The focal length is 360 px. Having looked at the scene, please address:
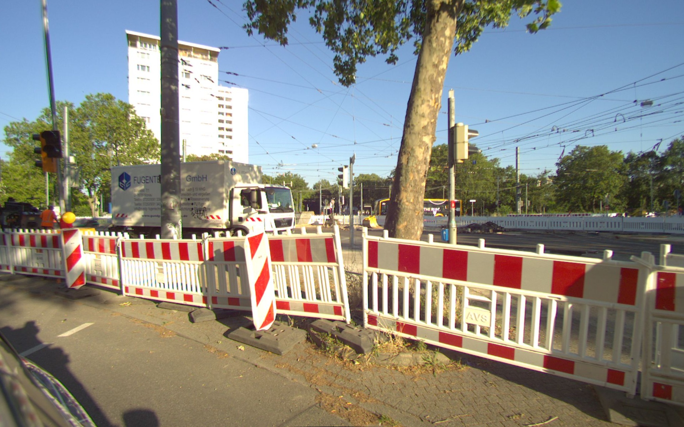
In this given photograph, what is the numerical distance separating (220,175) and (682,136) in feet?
301

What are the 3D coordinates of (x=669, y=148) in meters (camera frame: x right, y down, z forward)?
(65.78, -12.36, 70.28)

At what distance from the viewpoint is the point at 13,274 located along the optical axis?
307 inches

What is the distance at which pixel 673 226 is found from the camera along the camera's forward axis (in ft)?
68.4

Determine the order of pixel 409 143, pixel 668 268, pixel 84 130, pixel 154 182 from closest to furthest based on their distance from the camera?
pixel 409 143 → pixel 668 268 → pixel 154 182 → pixel 84 130

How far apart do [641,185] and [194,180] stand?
89.1 m

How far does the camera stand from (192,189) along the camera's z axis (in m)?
13.8

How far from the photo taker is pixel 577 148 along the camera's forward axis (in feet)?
219

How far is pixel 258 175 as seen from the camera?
1549 centimetres

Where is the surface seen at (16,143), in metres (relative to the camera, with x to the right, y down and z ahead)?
(-41.32, -8.64, 45.87)

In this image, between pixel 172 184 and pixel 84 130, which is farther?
pixel 84 130

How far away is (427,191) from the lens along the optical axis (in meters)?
79.2

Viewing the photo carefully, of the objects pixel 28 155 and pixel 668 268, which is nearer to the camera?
pixel 668 268

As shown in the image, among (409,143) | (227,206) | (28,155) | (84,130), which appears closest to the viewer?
(409,143)

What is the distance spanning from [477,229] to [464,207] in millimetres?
25124

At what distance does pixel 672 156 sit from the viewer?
68540mm

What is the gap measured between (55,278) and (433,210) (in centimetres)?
4556

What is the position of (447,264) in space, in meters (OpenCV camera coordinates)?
(3.12, 1.41, 9.98)

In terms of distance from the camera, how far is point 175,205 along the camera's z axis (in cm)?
1233

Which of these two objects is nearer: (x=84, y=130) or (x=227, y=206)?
(x=227, y=206)

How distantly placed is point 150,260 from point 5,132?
56532 millimetres

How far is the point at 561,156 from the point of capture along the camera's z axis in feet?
79.0

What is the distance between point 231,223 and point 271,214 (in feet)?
5.26
